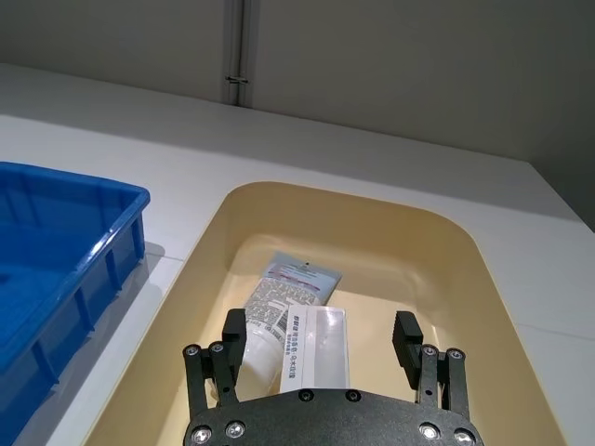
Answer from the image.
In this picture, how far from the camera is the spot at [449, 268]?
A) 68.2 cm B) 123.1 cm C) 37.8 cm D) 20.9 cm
C) 37.8 cm
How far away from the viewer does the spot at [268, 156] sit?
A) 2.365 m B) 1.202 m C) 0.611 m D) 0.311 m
C) 0.611 m
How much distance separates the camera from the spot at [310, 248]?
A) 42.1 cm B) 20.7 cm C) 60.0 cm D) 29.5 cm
A) 42.1 cm
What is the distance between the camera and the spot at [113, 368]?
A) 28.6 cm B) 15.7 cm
A) 28.6 cm
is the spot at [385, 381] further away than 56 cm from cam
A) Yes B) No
B) No
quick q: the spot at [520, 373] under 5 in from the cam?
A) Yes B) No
B) No
